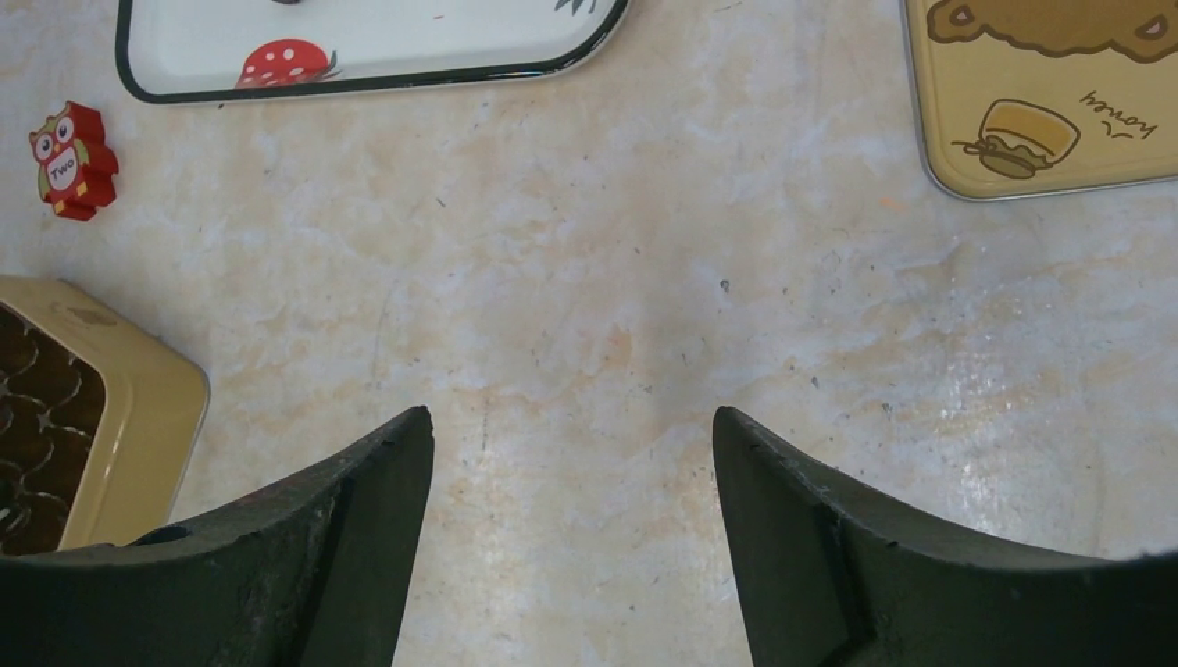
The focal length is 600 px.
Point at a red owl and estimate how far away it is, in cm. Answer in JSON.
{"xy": [75, 159], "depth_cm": 39.8}
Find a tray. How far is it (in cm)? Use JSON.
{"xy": [210, 49], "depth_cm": 38.1}
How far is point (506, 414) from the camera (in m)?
0.303
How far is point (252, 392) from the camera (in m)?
0.361
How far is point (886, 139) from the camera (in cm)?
24.9
